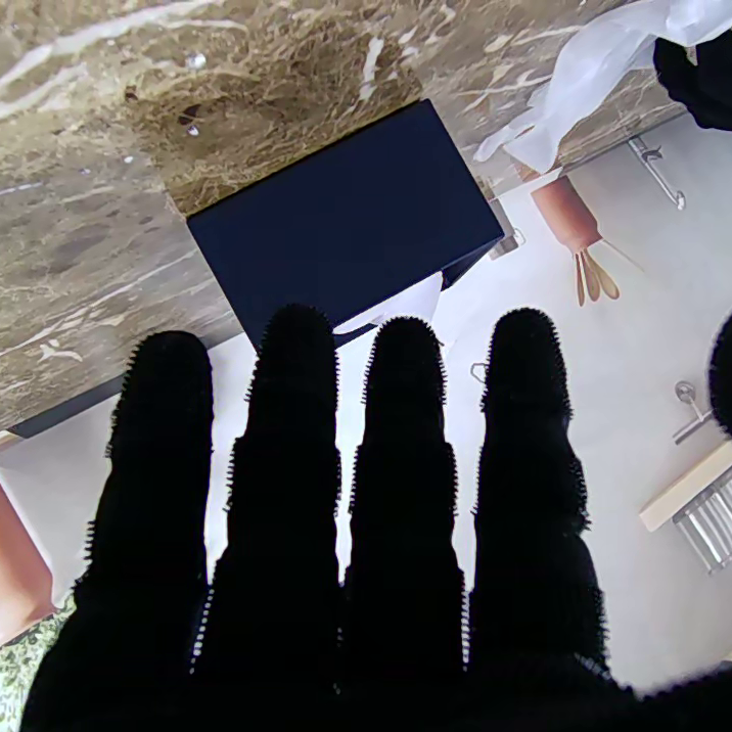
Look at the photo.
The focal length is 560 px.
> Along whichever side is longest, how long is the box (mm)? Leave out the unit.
125
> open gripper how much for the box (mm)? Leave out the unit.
74
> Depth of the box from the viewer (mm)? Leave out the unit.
252
